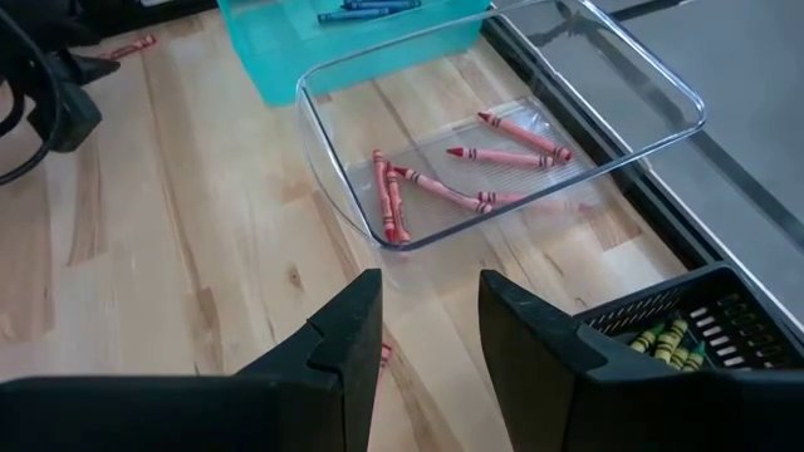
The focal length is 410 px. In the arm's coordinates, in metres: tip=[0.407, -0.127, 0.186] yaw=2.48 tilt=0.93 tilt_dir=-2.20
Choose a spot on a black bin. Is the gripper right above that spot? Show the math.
Black bin: pixel (679, 334)
Where the gripper would land: (426, 406)
Gap right in the picture ≈ 0.174 m
Gap up in the picture ≈ 0.043 m
Picture right, in the arm's axes = (cos(yaw), sin(yaw)) = (cos(2.48), sin(2.48)) = (-0.789, 0.614)
Picture up, in the arm's axes = (-sin(yaw), cos(yaw)) = (-0.614, -0.789)
Move = gap right × picture right + gap up × picture up = 0.174 × (-0.789, 0.614) + 0.043 × (-0.614, -0.789) = (-0.164, 0.073) m
New position = tip + move = (0.407, -0.127) + (-0.164, 0.073) = (0.243, -0.054) m
Distance to move = √((-0.164)² + 0.073²) = 0.180 m
Lined up (within 0.02 m)? 0.180 ≥ 0.02, so no
